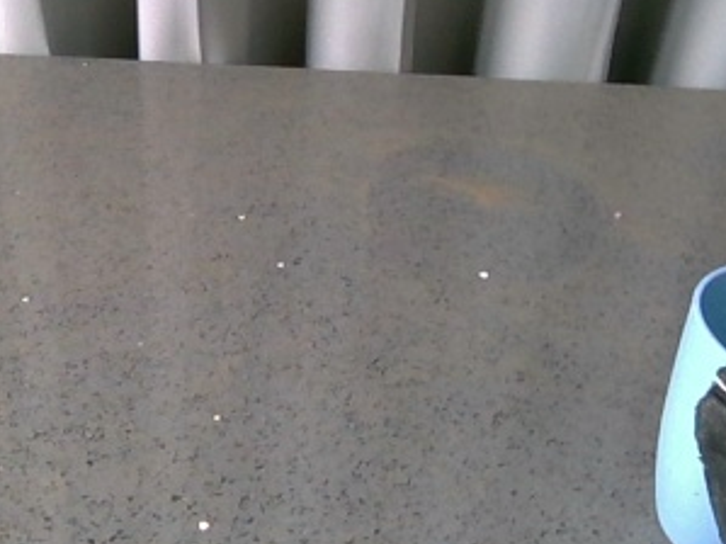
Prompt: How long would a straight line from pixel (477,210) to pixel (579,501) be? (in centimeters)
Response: 21.7 cm

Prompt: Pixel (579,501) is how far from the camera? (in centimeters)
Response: 41.8 cm

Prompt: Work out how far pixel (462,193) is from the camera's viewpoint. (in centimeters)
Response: 60.6 cm

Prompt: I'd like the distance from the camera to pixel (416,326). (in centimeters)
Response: 49.6 cm

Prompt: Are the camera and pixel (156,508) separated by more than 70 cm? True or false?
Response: False

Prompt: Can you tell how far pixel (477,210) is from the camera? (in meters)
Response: 0.591 m

